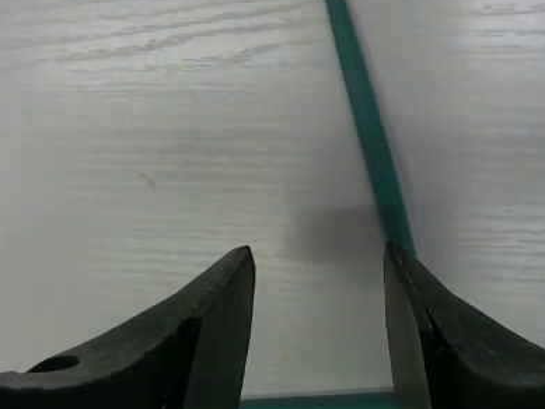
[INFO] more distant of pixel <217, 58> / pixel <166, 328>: pixel <217, 58>
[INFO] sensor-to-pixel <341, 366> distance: 188mm
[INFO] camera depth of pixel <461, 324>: 88mm
